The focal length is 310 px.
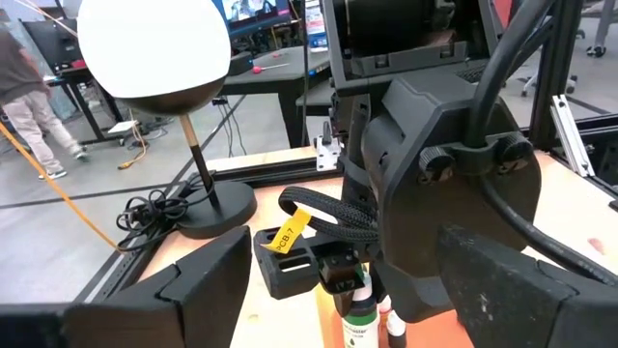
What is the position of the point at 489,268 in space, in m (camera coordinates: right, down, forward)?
(0.044, 0.022, 0.076)

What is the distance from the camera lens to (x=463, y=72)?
0.457 ft

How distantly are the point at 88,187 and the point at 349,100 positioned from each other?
11.265 ft

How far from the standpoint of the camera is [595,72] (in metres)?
2.991

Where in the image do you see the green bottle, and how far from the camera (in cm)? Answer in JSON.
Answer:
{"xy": [358, 319], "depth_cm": 26.9}

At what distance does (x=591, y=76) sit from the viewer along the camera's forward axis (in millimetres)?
2939

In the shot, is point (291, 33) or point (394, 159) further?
point (291, 33)

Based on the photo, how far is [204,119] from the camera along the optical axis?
3.937 meters

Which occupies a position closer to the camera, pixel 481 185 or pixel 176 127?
pixel 481 185

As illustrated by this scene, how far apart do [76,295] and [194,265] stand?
2090mm

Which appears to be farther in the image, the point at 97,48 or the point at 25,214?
the point at 25,214

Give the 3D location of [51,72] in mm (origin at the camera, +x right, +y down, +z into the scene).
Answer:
(-3014, -1208, 3586)

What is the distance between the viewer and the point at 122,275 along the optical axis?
1.540ft

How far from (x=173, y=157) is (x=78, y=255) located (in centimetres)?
137.1

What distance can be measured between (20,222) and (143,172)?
958 millimetres

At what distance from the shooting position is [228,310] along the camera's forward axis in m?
0.084

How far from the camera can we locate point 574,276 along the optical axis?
0.066 meters

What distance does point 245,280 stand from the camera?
98mm
